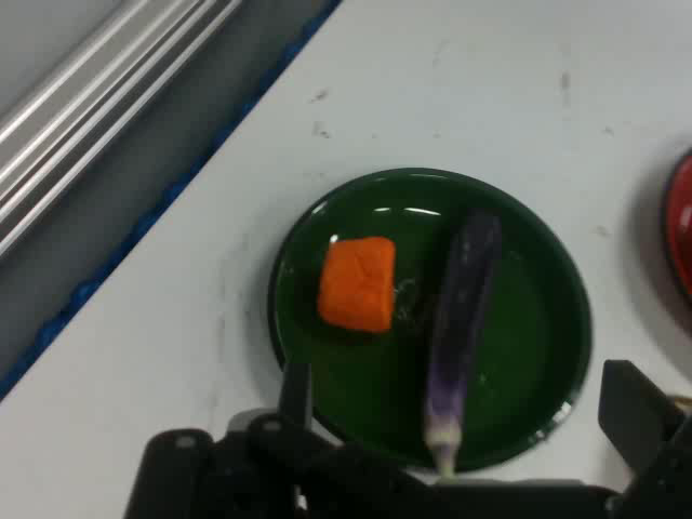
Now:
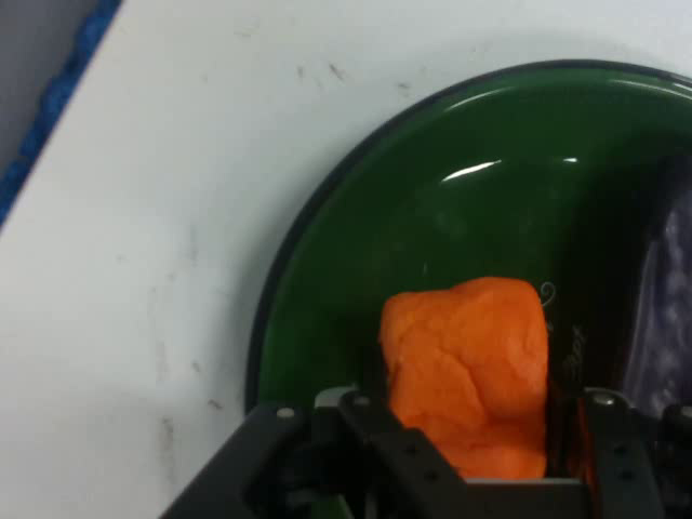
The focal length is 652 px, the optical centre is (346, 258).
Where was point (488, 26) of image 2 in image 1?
[396, 160]
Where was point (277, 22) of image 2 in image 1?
[295, 150]
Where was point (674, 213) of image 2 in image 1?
[466, 227]
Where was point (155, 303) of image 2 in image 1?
[221, 264]
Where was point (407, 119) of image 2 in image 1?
[352, 183]
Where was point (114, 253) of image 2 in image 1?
[203, 240]
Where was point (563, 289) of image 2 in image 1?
[428, 272]
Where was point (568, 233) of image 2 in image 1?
[431, 247]
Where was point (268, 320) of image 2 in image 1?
[280, 263]
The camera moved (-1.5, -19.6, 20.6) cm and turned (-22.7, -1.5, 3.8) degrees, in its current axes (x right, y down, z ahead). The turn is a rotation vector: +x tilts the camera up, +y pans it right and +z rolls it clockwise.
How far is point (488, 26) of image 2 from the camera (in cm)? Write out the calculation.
Same point in image 1: (396, 160)
Lens distortion: small
Corrected for the turn = (396, 160) rotated by (22.7, 1.5, -3.8) degrees = (405, -143)
Disparity in y = -143 - 26 = -169 px
Pixels from centre = -143 - 258 = -401 px
Depth = (focal length * move down - pixels from centre * move ahead) / disparity = (652 * (-19.6) - (-401) * 20.6) / (-169) = (-12779.2 - (-8260.6)) / (-169) = -4518.6 / (-169) = 26.7 cm
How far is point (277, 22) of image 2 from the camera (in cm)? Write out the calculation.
Same point in image 1: (295, 150)
Lens distortion: small
Corrected for the turn = (295, 150) rotated by (22.7, 1.5, -3.8) degrees = (288, -146)
Disparity in y = -146 - 22 = -168 px
Pixels from centre = -146 - 258 = -404 px
Depth = (focal length * move down - pixels from centre * move ahead) / disparity = (652 * (-19.6) - (-404) * 20.6) / (-168) = (-12779.2 - (-8322.4)) / (-168) = -4456.8 / (-168) = 26.5 cm
